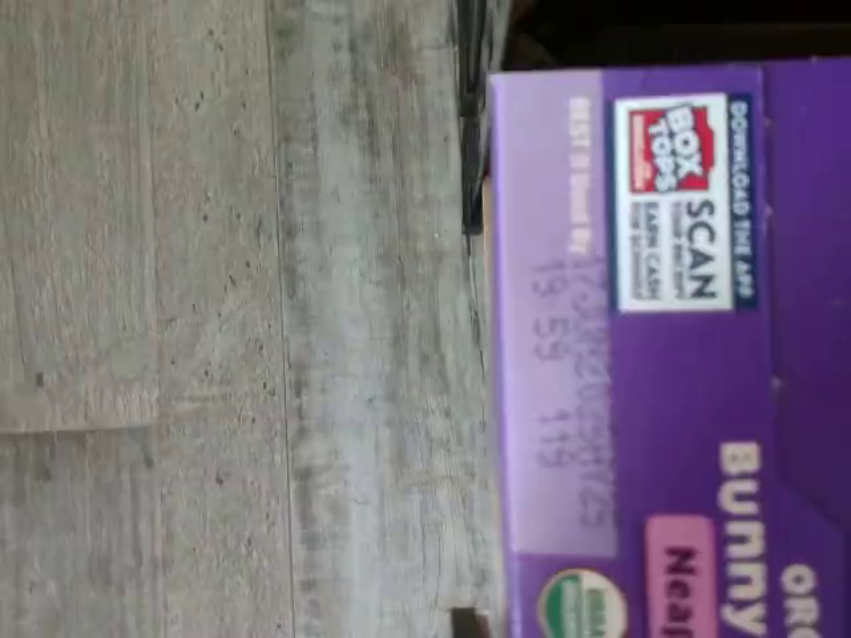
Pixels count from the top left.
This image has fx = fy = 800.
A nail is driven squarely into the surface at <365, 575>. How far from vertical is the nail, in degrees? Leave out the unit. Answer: 0
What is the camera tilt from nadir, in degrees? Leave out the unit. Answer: 4
